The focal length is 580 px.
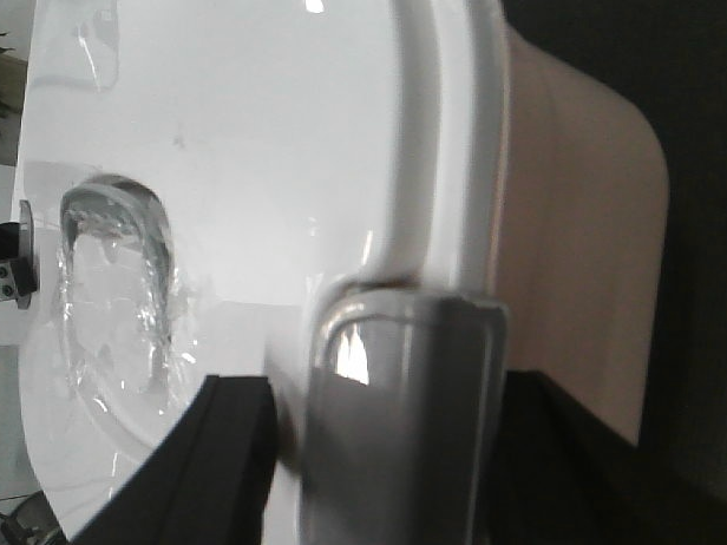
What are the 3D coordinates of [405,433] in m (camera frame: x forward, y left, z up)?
(0.087, -0.006, -0.024)

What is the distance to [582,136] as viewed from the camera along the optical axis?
124mm

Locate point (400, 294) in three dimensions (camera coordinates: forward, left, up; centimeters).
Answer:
(8.7, -0.6, -0.3)

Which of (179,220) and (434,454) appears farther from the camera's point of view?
(179,220)

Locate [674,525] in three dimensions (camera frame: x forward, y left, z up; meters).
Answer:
(0.066, -0.034, -0.028)

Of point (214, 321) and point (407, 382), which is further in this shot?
point (214, 321)

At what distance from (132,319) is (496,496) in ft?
0.39

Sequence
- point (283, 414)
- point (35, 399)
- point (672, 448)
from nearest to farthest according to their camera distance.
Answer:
point (283, 414)
point (672, 448)
point (35, 399)

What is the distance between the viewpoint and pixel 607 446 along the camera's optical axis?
83mm

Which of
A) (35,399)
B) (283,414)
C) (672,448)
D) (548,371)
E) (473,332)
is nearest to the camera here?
(473,332)

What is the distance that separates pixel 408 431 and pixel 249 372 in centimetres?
4.7

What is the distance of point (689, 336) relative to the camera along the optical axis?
187 millimetres

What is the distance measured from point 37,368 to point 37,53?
13.1 cm

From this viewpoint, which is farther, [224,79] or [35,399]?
[35,399]

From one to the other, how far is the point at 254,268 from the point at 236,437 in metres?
0.05

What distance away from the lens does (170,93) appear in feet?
0.48

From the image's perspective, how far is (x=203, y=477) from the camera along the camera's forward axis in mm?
77

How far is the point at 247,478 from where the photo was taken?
79 mm

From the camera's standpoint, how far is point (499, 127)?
0.09 meters

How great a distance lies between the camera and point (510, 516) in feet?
0.24

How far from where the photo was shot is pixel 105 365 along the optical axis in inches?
7.25

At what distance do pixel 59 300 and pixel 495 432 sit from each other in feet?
0.64

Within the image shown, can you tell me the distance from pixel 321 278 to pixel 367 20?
44 millimetres
